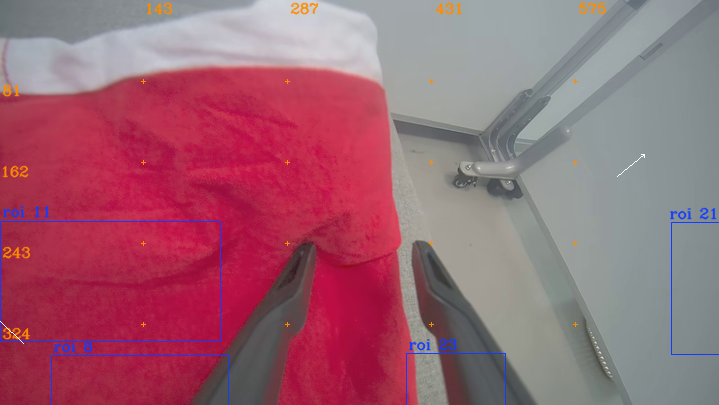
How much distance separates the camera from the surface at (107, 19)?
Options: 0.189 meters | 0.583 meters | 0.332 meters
0.189 meters

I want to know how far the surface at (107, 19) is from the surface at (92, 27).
0.015 meters

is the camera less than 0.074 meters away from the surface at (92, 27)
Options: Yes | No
No

